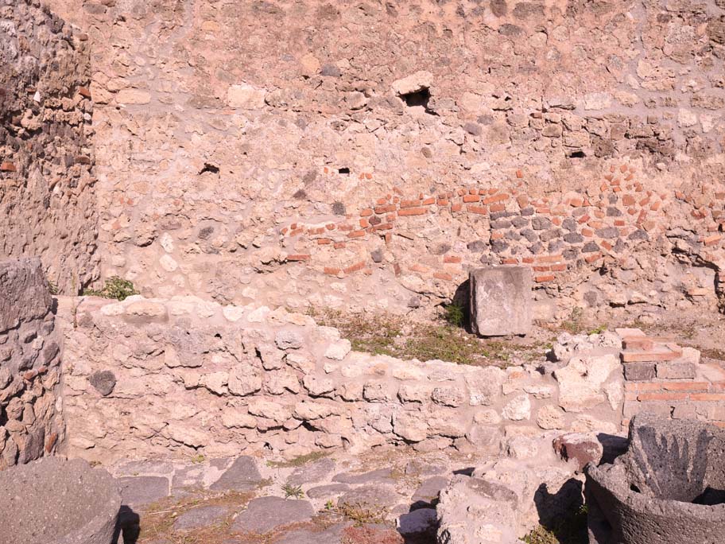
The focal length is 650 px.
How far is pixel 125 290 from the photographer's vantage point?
6556 millimetres

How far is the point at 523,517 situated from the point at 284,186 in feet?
14.3

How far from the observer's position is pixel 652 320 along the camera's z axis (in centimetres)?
697

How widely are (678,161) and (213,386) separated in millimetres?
5437

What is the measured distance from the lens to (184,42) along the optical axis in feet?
21.7

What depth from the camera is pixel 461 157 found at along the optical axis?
6.92 metres

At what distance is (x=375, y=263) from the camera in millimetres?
6983

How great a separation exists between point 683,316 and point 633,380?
322 centimetres

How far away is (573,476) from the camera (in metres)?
3.64

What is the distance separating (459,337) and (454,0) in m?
3.57

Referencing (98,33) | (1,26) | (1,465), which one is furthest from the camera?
(98,33)

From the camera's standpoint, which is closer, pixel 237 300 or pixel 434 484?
pixel 434 484

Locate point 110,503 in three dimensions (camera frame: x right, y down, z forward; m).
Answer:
(-1.20, 1.11, 3.10)

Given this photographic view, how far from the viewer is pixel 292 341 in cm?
434

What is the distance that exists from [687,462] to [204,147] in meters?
5.25

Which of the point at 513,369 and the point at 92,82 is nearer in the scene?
the point at 513,369

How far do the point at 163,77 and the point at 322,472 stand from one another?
4.43 metres

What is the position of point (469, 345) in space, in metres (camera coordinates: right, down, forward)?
(1.04, 0.71, 6.26)

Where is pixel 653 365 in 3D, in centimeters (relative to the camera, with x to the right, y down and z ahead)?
(191, 61, 421)

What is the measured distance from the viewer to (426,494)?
3.91m

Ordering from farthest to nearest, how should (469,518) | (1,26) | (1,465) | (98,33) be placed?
1. (98,33)
2. (1,26)
3. (1,465)
4. (469,518)

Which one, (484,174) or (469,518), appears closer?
(469,518)

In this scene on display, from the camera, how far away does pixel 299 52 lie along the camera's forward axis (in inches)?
268
